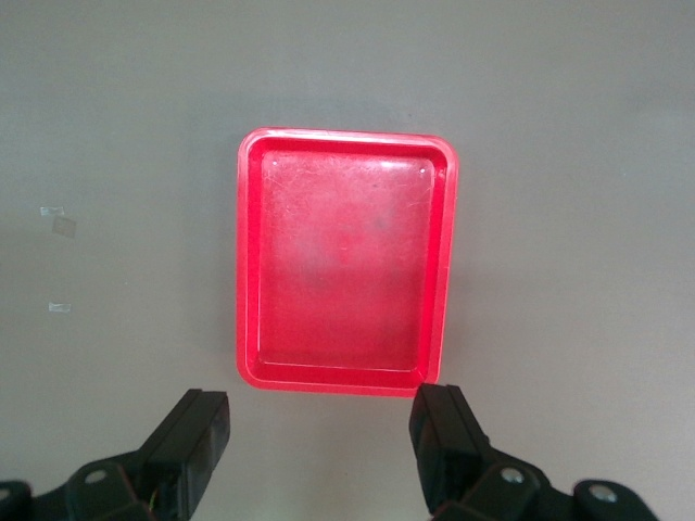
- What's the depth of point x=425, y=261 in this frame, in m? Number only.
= 0.547
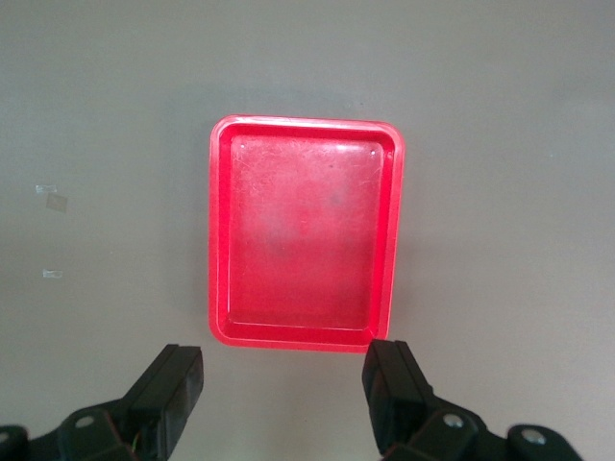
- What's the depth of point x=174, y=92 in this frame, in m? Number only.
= 0.524
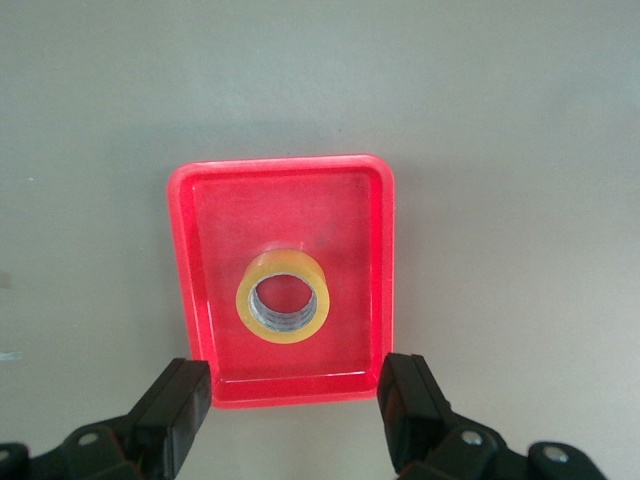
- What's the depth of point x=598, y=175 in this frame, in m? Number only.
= 0.496
